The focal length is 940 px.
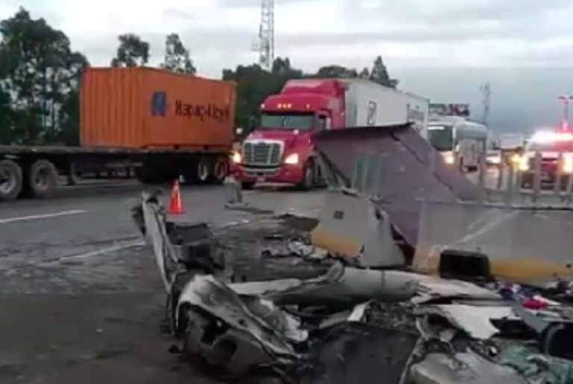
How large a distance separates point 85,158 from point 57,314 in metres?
18.1

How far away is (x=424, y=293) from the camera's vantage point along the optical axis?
714 centimetres

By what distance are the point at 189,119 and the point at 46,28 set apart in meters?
14.7

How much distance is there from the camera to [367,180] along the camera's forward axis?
1127 centimetres

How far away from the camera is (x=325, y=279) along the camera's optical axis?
7059 mm

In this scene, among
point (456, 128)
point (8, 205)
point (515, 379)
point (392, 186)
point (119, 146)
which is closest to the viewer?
point (515, 379)

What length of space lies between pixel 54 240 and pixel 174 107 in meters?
15.5

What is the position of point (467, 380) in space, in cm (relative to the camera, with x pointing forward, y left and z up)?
(431, -83, -86)

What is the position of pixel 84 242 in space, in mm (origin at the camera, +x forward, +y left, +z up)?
(13898, 2982, -744)

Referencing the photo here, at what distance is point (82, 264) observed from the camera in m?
11.6

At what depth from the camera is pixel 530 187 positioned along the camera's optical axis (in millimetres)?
10008

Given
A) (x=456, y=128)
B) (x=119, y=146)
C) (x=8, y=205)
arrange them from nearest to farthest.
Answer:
(x=8, y=205)
(x=119, y=146)
(x=456, y=128)

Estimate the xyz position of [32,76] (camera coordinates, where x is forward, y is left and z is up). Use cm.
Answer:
(4062, 1097, 498)

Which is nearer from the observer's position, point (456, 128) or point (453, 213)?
point (453, 213)

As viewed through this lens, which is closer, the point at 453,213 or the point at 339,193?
the point at 453,213

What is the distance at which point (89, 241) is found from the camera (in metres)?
14.0

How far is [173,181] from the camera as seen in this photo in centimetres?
3091

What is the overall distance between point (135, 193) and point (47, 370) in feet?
64.3

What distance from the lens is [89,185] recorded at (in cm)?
2872

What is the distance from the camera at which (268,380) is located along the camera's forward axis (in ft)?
19.8

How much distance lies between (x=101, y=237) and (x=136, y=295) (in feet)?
17.5

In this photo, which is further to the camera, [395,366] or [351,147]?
[351,147]

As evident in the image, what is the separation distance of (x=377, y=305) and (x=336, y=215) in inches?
219
